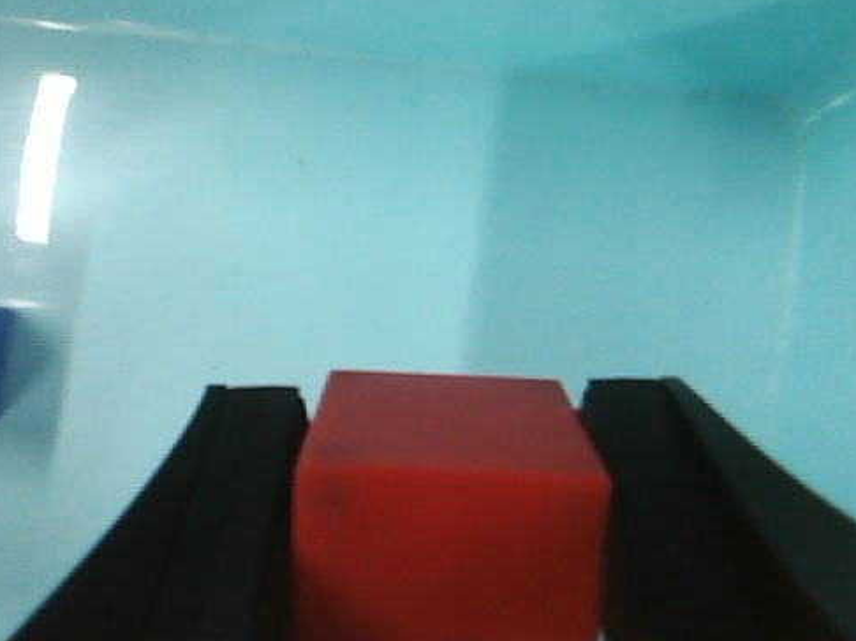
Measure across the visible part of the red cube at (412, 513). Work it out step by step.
Physical size: about 3.2 cm
Opposite edges: (295, 513), (608, 513)
Apparent size = 608 - 295 = 313 px
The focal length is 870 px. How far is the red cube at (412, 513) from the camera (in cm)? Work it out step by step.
Depth = focal length * physical size / apparent size = 870 * 3.2 / 313 = 8.9 cm
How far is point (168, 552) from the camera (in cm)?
7.9
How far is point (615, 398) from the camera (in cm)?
10.6
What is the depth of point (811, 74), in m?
0.251
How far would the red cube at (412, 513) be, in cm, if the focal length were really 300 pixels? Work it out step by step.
Depth = focal length * physical size / apparent size = 300 * 3.2 / 313 = 3.1 cm
